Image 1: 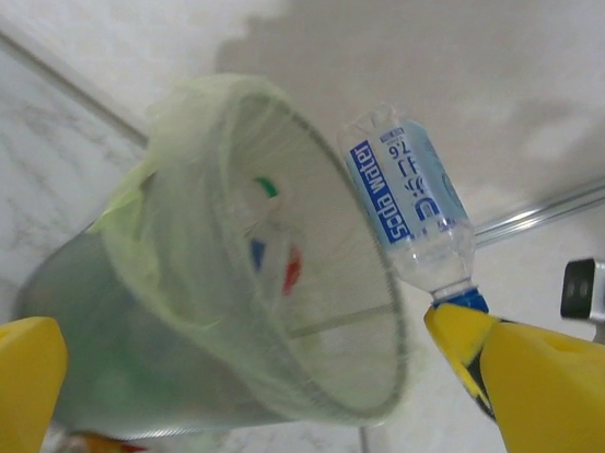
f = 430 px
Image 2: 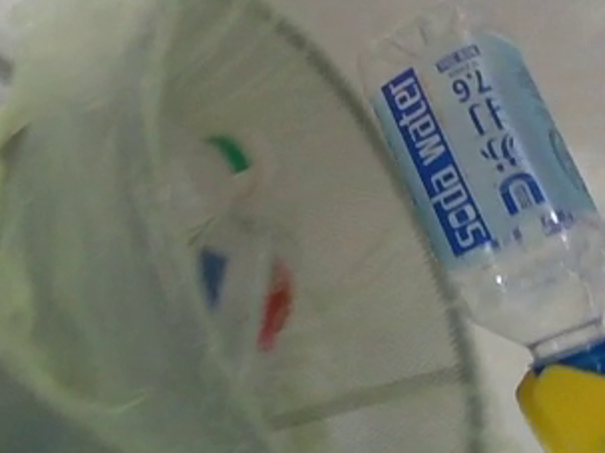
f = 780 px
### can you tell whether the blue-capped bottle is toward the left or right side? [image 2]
right

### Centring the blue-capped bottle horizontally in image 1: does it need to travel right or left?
left

